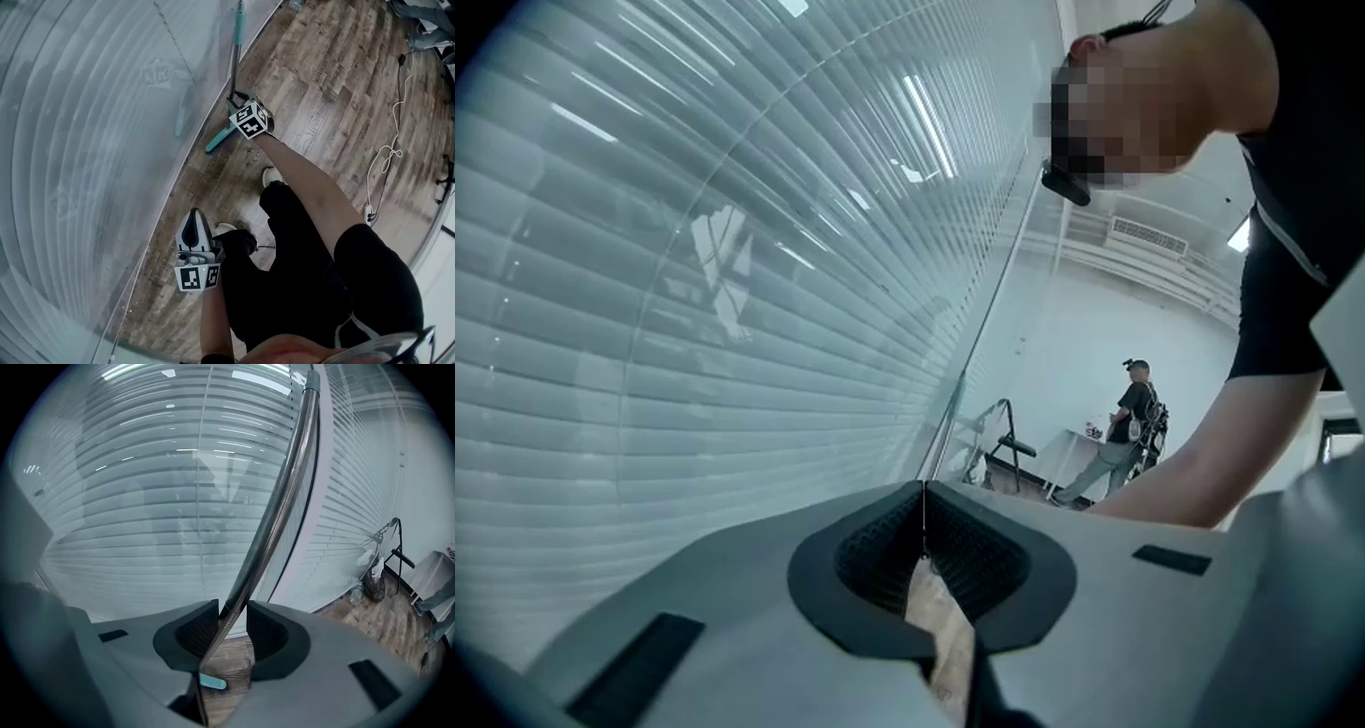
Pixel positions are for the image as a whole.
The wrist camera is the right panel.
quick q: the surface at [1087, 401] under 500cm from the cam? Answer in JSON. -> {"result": true}
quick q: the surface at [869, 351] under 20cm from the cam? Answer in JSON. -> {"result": false}
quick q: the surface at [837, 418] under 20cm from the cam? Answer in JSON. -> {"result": false}
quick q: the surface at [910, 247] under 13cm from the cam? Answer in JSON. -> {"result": false}
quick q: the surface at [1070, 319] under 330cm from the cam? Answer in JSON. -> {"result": true}
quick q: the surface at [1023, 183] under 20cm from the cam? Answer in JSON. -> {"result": false}
